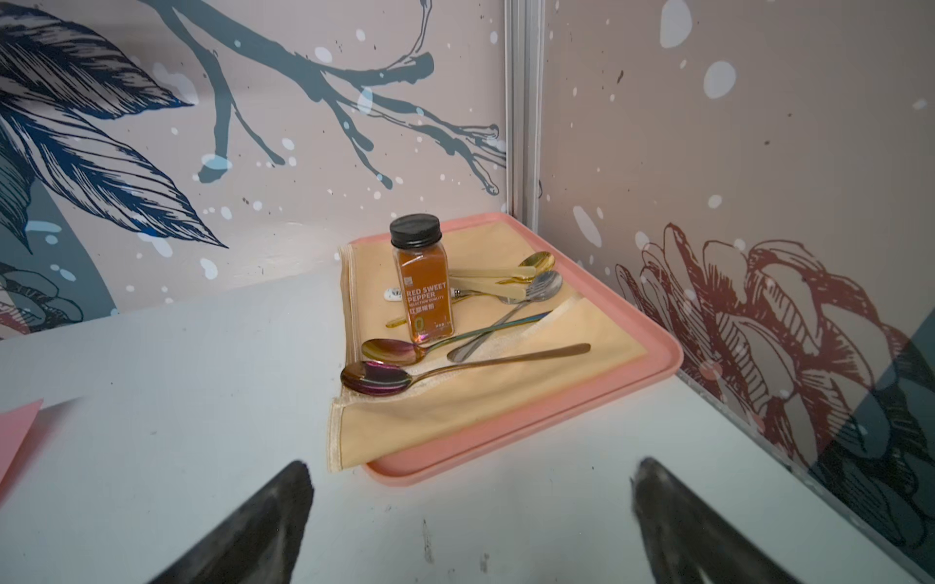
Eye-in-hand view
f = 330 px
The along-axis distance from the fingertips to the tan cloth @ (455, 413) works out to 11.6 cm.
Relative to the gripper, the spice bottle @ (422, 284) is on the left.
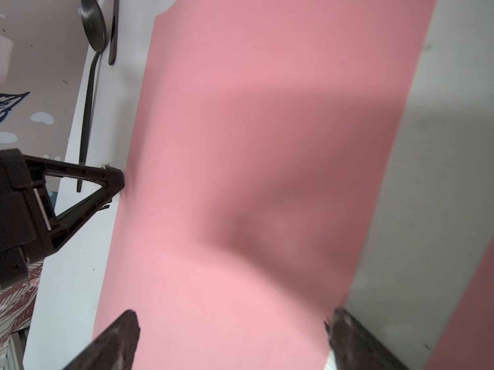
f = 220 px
The along-axis distance from the fingertips to the dark spoon @ (93, 24) works out to 22.9 cm.
Relative to the gripper, the dark spoon @ (93, 24) is on the left.
